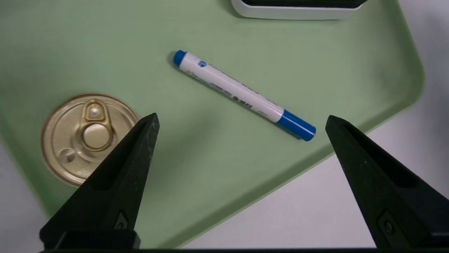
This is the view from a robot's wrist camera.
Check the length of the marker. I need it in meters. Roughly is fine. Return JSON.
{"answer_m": 0.14}
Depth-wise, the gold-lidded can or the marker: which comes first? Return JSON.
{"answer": "gold-lidded can"}
